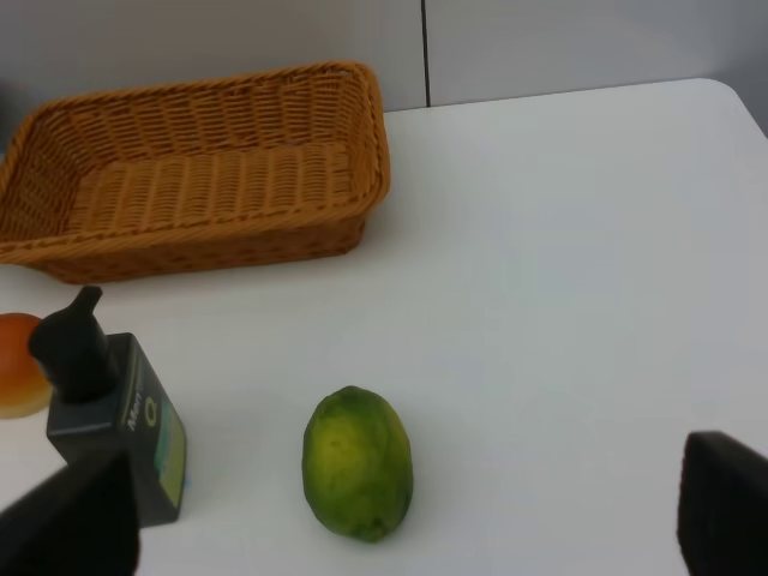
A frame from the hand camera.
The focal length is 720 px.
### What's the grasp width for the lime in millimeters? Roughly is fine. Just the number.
56

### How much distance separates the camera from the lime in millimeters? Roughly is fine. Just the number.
356

